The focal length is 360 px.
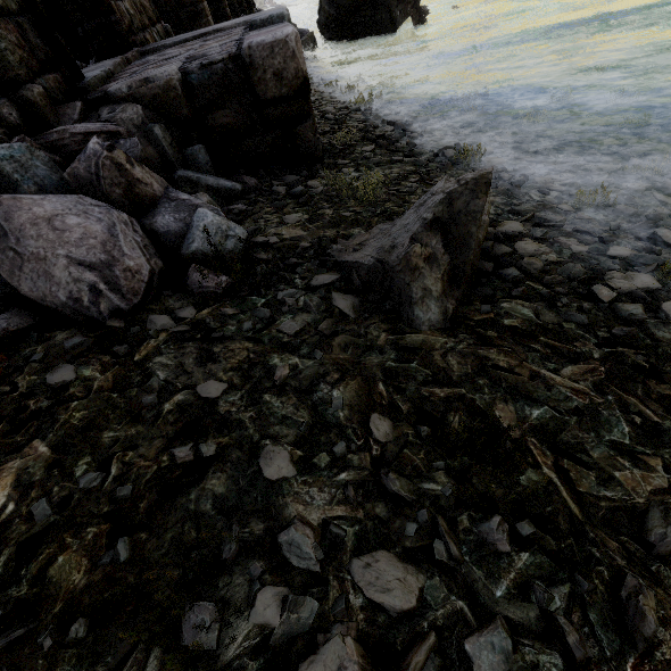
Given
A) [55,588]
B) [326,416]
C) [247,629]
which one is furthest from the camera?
[326,416]

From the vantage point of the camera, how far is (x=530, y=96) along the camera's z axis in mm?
7263

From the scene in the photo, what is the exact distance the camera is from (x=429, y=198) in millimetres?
2394

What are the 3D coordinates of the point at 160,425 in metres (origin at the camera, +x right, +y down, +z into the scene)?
(-0.71, 0.37, 1.46)

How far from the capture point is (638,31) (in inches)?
404

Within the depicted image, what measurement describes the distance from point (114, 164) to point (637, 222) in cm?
386

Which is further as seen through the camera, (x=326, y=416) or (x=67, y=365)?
(x=67, y=365)

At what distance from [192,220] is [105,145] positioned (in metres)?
0.81

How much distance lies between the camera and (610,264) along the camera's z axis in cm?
244

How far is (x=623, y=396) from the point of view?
1573mm

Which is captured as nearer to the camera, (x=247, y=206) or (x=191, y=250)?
(x=191, y=250)

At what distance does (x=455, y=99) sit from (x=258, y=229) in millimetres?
6272

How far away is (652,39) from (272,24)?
1061cm

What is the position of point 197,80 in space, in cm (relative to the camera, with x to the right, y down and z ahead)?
(-135, -248, 361)

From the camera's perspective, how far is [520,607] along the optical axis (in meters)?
0.99

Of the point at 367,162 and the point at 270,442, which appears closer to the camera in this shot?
the point at 270,442

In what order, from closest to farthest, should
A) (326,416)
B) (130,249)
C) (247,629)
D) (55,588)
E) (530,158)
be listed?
(247,629) < (55,588) < (326,416) < (130,249) < (530,158)

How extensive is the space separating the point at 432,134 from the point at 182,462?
553 cm

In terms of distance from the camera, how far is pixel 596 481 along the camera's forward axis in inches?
50.2

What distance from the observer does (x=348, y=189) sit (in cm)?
366

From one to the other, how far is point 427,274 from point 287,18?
4.46 metres

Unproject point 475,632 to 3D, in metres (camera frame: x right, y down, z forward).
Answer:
(0.35, 0.75, 0.90)

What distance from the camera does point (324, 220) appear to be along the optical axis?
9.99ft
